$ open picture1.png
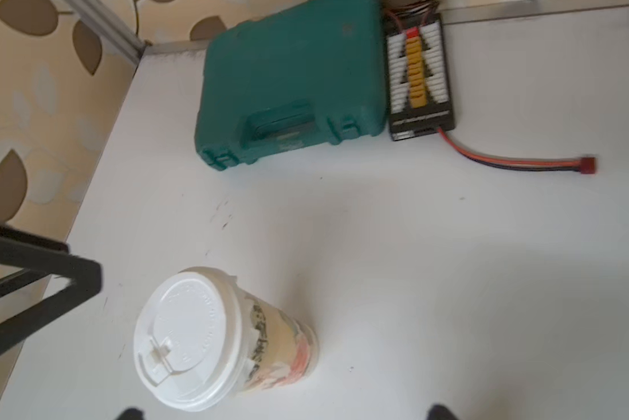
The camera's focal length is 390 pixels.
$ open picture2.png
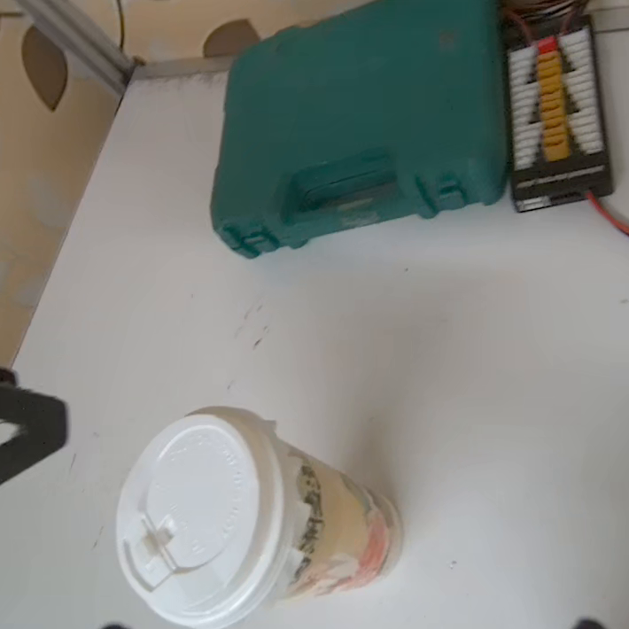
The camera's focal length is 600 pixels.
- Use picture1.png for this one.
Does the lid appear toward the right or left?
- left
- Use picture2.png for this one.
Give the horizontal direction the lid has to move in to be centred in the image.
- right
